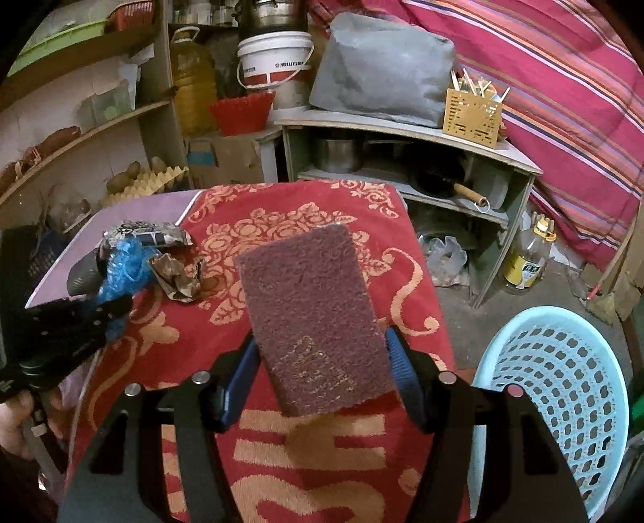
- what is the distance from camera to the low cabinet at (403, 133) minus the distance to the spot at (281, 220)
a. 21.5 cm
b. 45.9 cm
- a.
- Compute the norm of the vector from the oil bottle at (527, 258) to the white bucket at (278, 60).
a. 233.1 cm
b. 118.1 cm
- b.
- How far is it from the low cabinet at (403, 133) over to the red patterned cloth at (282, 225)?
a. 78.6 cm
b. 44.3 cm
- b.
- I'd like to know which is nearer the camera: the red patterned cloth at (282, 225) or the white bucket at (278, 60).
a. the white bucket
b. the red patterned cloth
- b.
